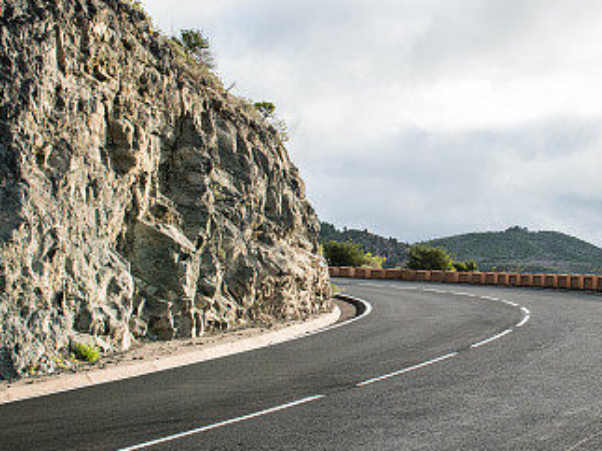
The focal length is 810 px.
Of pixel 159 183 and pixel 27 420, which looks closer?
pixel 27 420

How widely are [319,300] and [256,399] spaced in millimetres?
12858

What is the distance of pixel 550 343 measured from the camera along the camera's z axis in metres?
13.8

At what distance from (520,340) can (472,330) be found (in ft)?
7.32

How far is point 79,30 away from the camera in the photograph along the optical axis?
1660 cm

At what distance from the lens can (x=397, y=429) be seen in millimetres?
7908

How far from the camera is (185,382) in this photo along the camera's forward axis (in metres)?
12.1

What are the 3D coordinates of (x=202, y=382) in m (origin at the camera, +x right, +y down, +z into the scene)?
(-1.30, 2.20, 12.02)

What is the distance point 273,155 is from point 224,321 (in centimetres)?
630

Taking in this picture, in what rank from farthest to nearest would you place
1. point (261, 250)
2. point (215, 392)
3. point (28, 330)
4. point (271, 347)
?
point (261, 250) → point (271, 347) → point (28, 330) → point (215, 392)

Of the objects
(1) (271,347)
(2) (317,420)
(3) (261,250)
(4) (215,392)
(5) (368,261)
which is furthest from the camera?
(5) (368,261)

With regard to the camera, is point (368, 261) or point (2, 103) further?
point (368, 261)

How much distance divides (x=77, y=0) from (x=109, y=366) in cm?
744

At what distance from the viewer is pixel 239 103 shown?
23.0 metres

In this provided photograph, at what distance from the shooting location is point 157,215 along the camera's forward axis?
17745 millimetres

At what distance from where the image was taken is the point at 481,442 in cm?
710

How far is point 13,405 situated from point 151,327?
530 cm

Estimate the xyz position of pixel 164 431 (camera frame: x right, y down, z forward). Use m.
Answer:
(-1.30, 2.06, 8.70)

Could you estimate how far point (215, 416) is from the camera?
9301mm

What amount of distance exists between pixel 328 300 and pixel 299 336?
6.14 meters

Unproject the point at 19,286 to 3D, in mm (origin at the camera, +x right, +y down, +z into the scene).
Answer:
(-4132, 901, 13542)

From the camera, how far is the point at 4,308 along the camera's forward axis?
13085 mm

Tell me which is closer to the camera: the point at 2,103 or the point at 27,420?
the point at 27,420
